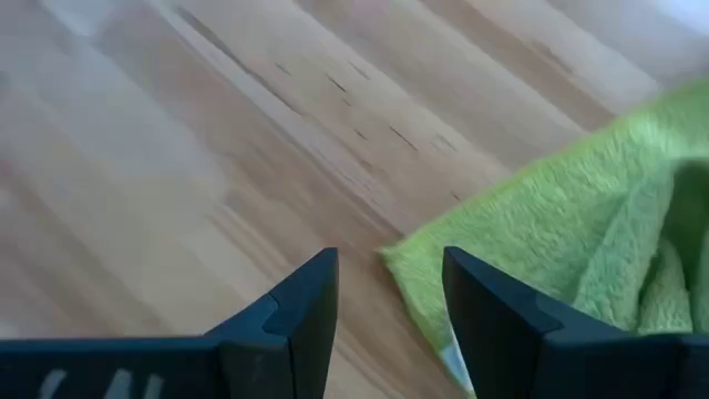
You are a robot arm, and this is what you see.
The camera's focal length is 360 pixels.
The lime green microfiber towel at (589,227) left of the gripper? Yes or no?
No
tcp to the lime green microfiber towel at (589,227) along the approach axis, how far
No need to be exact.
6 centimeters
